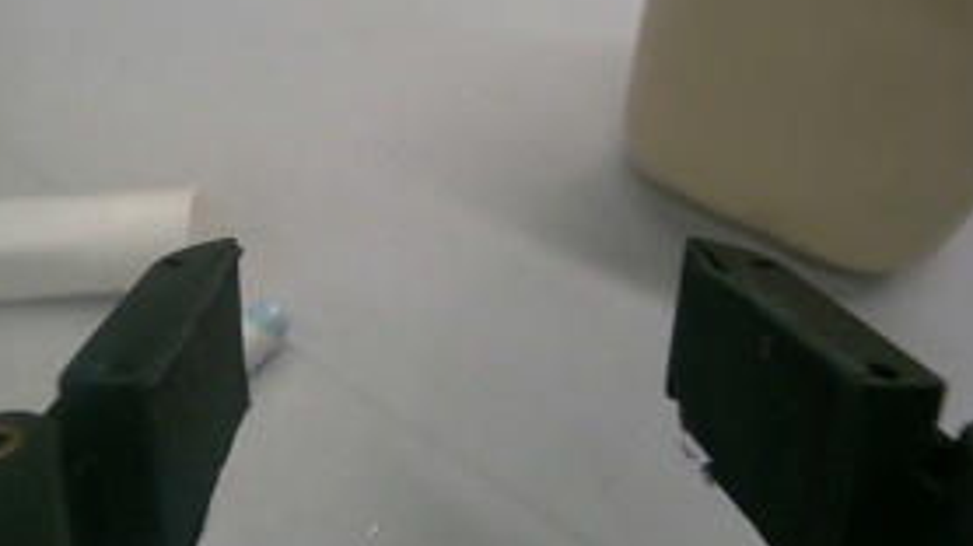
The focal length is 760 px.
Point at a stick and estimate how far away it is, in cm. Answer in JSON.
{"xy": [264, 341], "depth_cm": 17.2}
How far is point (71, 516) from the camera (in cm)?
6.1
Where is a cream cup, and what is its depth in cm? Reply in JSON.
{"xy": [880, 43], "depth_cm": 14.5}
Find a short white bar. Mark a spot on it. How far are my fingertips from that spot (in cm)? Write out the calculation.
Where the fingertips would meet: at (450, 295), depth ≈ 11.2 cm
Short white bar: at (15, 250), depth ≈ 17.7 cm
Forward = object depth − fingertip depth = 17.7 − 11.2 = 6.5 cm
Right of the fingertips ≈ -9.6 cm
Down from the fingertips ≈ -0.7 cm
Straight-line distance = √(forward² + right² + down²) = √(6.5² + (-9.6)² + (-0.7)²) = 11.6 cm
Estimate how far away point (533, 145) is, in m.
0.223
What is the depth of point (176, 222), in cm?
17.7
